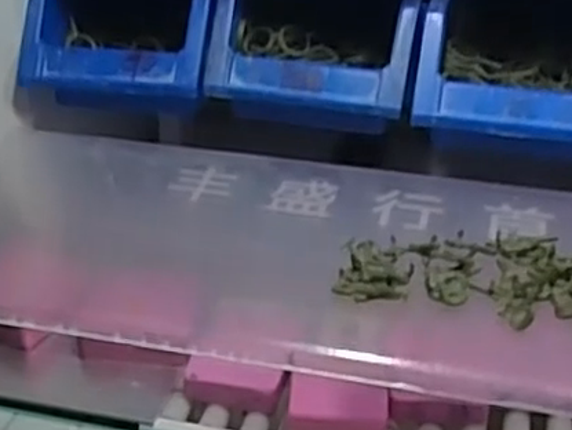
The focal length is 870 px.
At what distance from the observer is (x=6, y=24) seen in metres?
0.555

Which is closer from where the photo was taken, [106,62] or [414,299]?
[414,299]

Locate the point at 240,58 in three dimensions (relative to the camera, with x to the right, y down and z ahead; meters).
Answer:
(-0.028, -0.094, 0.532)

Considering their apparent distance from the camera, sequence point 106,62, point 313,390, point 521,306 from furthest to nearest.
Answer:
point 106,62 > point 313,390 > point 521,306

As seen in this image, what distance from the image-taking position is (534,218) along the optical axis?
462 mm

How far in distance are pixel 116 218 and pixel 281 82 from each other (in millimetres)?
128

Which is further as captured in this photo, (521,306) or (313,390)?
(313,390)

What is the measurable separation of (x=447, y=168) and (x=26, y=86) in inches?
13.75

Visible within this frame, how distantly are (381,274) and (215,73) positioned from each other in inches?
7.42

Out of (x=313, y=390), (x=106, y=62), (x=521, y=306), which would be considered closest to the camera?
(x=521, y=306)

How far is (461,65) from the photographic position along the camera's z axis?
531mm

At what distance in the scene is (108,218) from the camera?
1.641ft

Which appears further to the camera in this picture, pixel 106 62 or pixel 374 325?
pixel 106 62

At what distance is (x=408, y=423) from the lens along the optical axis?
46.1 centimetres

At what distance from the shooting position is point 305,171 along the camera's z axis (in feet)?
1.637

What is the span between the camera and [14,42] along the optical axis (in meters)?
0.563

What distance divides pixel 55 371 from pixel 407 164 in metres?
0.359

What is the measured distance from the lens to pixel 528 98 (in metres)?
0.501

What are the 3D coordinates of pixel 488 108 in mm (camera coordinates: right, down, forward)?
(115, -61, 501)

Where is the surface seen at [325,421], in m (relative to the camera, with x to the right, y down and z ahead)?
(0.021, 0.108, 0.449)

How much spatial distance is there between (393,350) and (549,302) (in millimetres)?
74

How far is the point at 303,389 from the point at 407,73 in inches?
7.55

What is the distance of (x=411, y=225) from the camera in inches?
18.11
